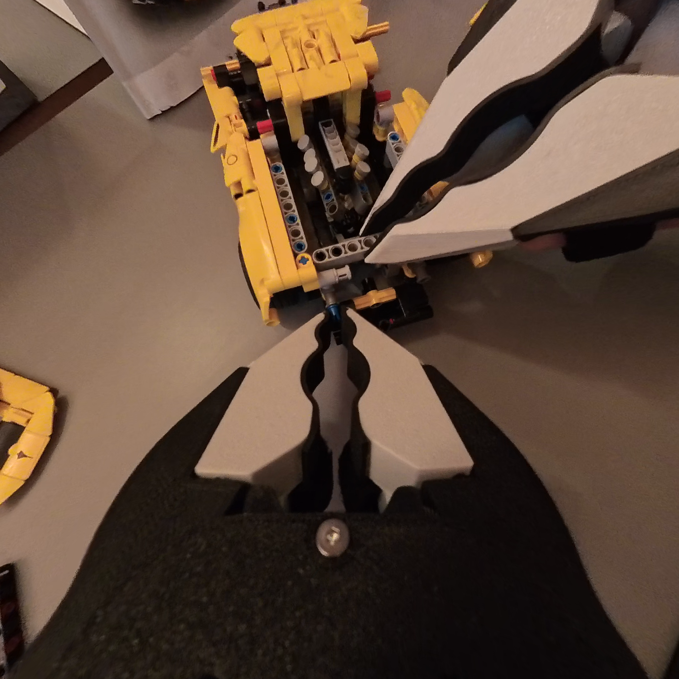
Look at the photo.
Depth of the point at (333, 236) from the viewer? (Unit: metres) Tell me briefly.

The point at (333, 236) has a depth from the camera of 0.157 m.

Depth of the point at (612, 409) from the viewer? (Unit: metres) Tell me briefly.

The point at (612, 409) has a depth from the camera of 0.161 m.

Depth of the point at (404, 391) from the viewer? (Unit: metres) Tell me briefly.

The point at (404, 391) has a depth from the camera of 0.086 m.

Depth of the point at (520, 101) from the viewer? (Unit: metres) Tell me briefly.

The point at (520, 101) has a depth from the camera of 0.091 m.

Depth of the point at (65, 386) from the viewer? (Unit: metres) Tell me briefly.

The point at (65, 386) has a depth from the camera of 0.172 m.

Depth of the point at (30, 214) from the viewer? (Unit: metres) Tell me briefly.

The point at (30, 214) has a depth from the camera of 0.200 m.

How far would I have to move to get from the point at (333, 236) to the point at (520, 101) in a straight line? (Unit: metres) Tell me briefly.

A string stretched from the point at (333, 236) to the point at (520, 101) would measure 0.092 m.

